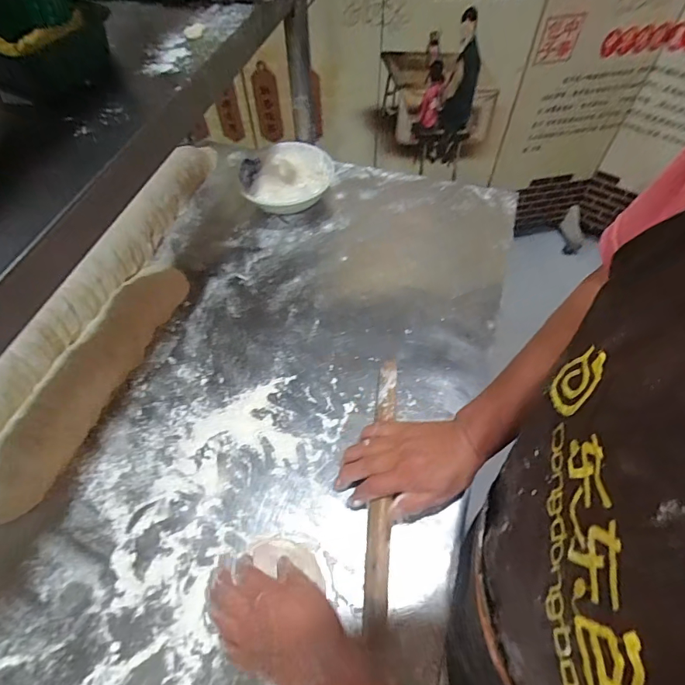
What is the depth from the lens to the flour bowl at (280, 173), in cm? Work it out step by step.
Opposite edges: (238, 175), (335, 175)
Physical size across the view ~ 17.2 cm
Size in the image = 335 - 238 = 97 px
Focal length ~ 440 px
Distance from the camera = focal length * physical size / size in the image = 440 * 17.2 / 97 = 78.0 cm
